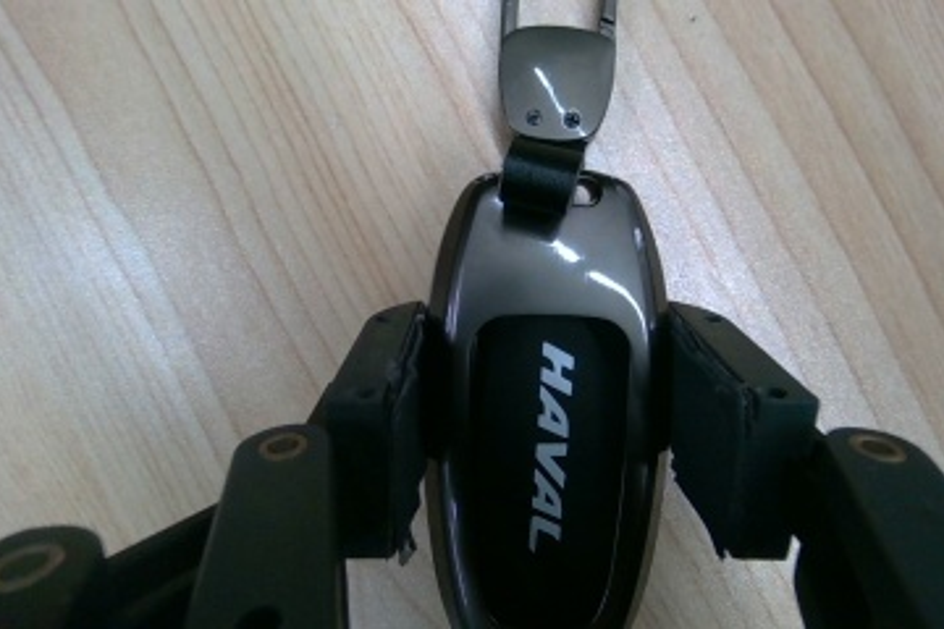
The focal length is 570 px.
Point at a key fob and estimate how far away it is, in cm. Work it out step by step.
Location: (546, 300)
Opposite edges: (436, 399), (656, 399)
Size in pixels = 656 - 436 = 220 px
True size ≈ 3.3 cm
Distance = focal length × true size / size in pixels = 570 × 3.3 / 220 = 8.6 cm
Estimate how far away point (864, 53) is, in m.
0.109
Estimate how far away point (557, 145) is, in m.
0.088
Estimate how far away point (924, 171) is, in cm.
10.9
